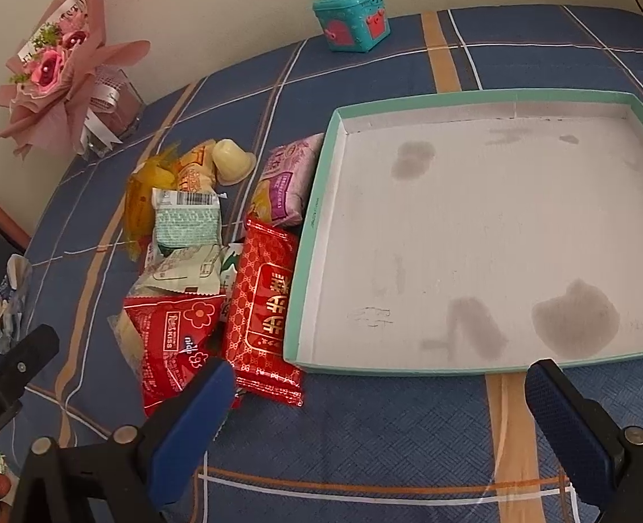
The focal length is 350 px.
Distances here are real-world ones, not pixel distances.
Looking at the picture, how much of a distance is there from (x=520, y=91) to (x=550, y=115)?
0.04 meters

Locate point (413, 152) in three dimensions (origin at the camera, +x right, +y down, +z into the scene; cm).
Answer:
(7.7, -9.3, 28.1)

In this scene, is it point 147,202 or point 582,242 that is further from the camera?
point 147,202

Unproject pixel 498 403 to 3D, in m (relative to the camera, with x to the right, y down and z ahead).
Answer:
(0.097, 0.081, 0.167)

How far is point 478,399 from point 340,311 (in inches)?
4.17

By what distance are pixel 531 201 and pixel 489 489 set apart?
0.20 metres

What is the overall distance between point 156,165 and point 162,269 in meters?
0.12

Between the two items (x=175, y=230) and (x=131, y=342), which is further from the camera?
(x=175, y=230)

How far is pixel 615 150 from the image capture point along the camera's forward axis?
0.679 feet

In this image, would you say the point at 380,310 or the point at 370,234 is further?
the point at 370,234

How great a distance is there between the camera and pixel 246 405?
0.735 feet

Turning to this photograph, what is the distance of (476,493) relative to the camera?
0.14m

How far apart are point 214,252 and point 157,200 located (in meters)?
0.10

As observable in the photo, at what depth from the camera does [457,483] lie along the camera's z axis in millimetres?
151

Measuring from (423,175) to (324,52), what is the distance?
0.31 metres

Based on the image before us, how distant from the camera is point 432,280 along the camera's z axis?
219mm

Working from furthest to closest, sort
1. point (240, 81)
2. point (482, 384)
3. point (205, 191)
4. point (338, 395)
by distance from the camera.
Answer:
point (240, 81)
point (205, 191)
point (338, 395)
point (482, 384)

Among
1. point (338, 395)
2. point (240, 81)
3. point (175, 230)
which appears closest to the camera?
point (338, 395)

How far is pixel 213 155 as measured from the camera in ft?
1.13

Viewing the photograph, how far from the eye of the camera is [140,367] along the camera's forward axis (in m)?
0.24

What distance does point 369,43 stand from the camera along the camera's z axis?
405 millimetres

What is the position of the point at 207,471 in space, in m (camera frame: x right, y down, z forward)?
(-0.087, 0.147, 0.208)

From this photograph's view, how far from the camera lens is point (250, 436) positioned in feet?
0.69
